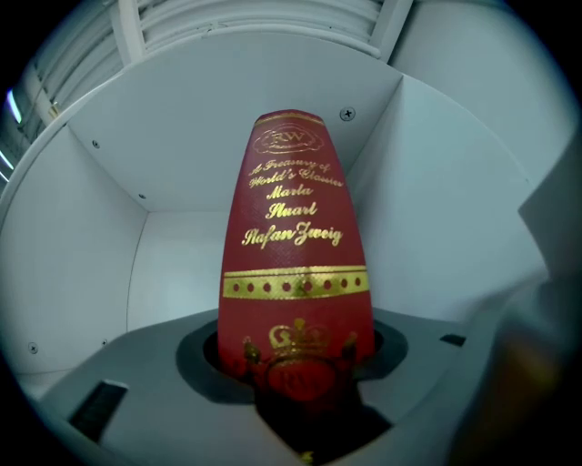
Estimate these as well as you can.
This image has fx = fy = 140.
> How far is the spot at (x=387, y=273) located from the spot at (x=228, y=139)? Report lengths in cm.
20.1 cm.
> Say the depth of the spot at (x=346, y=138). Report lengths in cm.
11.9 cm.
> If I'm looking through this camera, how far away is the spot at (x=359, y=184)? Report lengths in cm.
14.6 cm.
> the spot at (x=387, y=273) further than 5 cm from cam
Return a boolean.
True
